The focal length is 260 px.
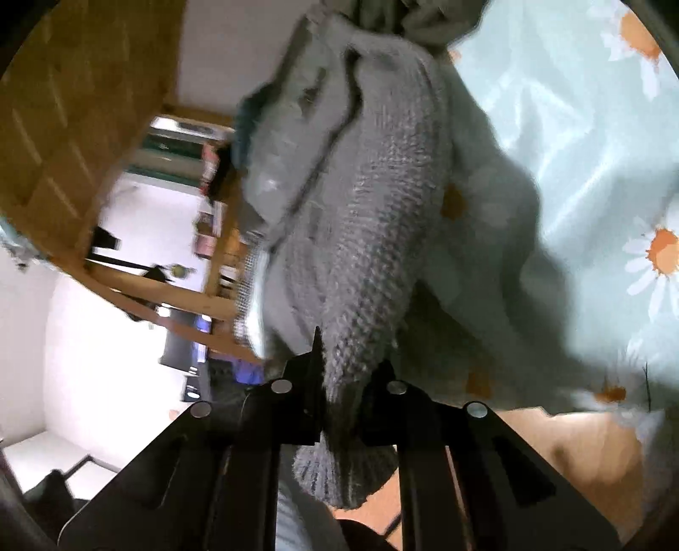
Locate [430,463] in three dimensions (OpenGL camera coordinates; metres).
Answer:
(0.021, -0.045, -0.048)

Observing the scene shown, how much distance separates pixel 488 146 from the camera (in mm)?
133

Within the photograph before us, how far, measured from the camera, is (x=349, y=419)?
0.077 m

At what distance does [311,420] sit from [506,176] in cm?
15.9

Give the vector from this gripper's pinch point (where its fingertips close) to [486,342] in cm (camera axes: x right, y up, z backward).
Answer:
(8.4, -0.3, -0.4)

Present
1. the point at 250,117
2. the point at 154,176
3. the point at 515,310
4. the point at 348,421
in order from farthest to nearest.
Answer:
the point at 154,176, the point at 250,117, the point at 515,310, the point at 348,421

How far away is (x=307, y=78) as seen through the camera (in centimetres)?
53.8

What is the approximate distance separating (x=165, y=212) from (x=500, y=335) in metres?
2.754

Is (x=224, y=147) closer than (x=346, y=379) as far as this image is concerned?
No

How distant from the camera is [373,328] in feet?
0.281

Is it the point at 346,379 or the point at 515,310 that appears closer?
the point at 346,379

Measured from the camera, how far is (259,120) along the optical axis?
987mm

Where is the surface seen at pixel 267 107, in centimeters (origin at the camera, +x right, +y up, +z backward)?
(-33.0, 73.7, -93.7)

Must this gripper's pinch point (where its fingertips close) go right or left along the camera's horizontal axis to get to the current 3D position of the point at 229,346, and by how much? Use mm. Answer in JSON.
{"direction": "left", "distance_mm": 345}

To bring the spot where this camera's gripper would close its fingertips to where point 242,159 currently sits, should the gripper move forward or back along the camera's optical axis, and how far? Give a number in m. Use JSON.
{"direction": "forward", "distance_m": 1.004}

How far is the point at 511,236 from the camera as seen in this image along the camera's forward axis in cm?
12.5

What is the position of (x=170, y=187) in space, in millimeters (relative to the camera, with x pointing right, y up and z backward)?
(-1691, 873, -2062)

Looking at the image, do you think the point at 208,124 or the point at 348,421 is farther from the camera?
the point at 208,124

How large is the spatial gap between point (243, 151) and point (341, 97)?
1.043m

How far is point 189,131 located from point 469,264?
6.347ft

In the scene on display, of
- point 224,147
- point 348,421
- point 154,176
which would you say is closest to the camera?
point 348,421

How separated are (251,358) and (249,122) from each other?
1016mm

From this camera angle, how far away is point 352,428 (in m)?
0.076

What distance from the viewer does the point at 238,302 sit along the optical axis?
3.337ft

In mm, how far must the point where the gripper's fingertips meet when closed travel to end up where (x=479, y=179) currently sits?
130

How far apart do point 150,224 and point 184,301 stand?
5.619ft

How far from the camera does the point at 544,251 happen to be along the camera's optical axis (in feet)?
0.349
